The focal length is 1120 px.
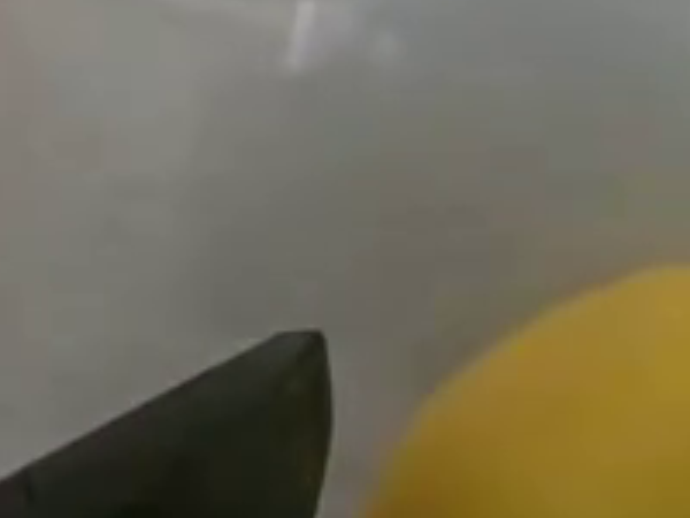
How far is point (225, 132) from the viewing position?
15.4cm

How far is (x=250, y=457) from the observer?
3.57 inches

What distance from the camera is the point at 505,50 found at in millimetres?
145

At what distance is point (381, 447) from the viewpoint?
161 millimetres

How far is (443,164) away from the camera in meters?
0.150

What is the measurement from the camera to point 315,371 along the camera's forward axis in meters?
0.106

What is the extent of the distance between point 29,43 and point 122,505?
0.095 metres

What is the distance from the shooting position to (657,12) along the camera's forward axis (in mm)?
140

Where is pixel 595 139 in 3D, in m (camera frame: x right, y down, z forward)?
(0.033, -0.016, 0.146)

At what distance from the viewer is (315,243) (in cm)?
15.6

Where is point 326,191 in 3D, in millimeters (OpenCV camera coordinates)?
(-2, -9, 154)

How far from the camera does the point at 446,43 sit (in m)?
0.146

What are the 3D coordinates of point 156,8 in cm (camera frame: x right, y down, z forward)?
(-2.3, -3.3, 15.2)

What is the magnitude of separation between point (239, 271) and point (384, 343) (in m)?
0.022
